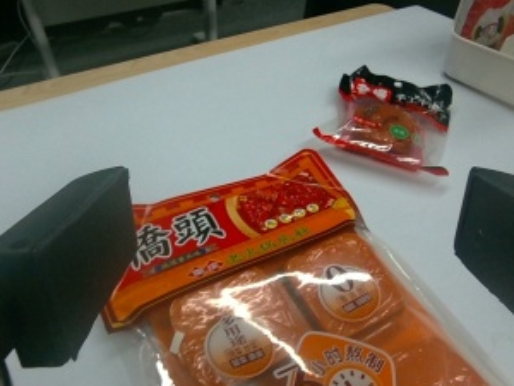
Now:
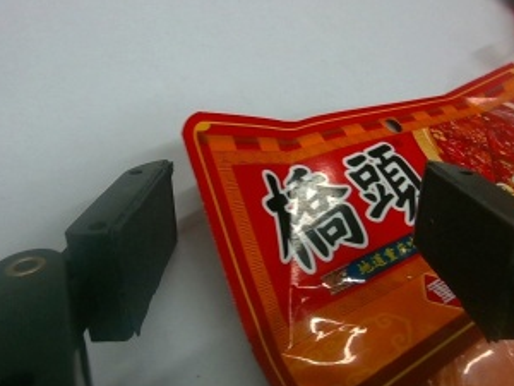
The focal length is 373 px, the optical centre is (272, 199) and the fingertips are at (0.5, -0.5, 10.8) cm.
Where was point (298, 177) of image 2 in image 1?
[145, 229]
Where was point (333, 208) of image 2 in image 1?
[158, 241]
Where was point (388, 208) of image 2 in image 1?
[189, 239]
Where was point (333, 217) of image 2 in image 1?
[157, 245]
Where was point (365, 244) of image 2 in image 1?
[169, 255]
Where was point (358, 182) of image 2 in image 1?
[177, 228]
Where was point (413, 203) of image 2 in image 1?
[206, 235]
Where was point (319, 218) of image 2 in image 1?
[149, 246]
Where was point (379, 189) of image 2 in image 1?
[187, 230]
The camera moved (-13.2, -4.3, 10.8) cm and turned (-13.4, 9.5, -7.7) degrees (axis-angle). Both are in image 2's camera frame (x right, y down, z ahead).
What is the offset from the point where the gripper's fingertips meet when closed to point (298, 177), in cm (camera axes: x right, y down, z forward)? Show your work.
Match in image 1: (145, 229)
Lens distortion: small
With the camera's turn undone = (145, 229) rotated by (13.4, -9.5, 7.7) degrees = (71, 117)
Disparity in x = 71 - 298 = -227 px
Pixels from centre = 71 - 272 = -201 px
Depth = (focal length × move right - pixels from centre × move ahead) / disparity = (373 × (-13.2) - (-201) × 10.8) / (-227) = (-4923.6 - (-2170.8)) / (-227) = -2752.8 / (-227) = 12.1 cm
Right of the camera = (x - centre x) × depth / focal length = (298 - 272) × 12.1 / 373 = 0.8 cm
Down from the camera = (y - centre y) × depth / focal length = (177 - 199) × 12.1 / 373 = -0.7 cm
Offset = (right, down, depth) - fingertips = (0.8, -0.7, 12.1) - (0.5, -0.5, 10.8) = (0.3, -0.2, 1.3) cm
Would the fingertips close on that exact spot? maybe
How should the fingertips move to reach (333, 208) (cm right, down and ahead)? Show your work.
Match in image 1: (158, 241)
Lens distortion: small
With the camera's turn undone = (158, 241) rotated by (13.4, -9.5, 7.7) degrees = (86, 132)
Disparity in x = 86 - 333 = -247 px
Pixels from centre = 86 - 272 = -186 px
Depth = (focal length × move right - pixels from centre × move ahead) / disparity = (373 × (-13.2) - (-186) × 10.8) / (-247) = (-4923.6 - (-2008.8)) / (-247) = -2914.8 / (-247) = 11.8 cm
Right of the camera = (x - centre x) × depth / focal length = (333 - 272) × 11.8 / 373 = 1.9 cm
Down from the camera = (y - centre y) × depth / focal length = (208 - 199) × 11.8 / 373 = 0.3 cm
Offset = (right, down, depth) - fingertips = (1.9, 0.3, 11.8) - (0.5, -0.5, 10.8) = (1.4, 0.8, 1.0) cm
Would the fingertips close on that exact spot? maybe
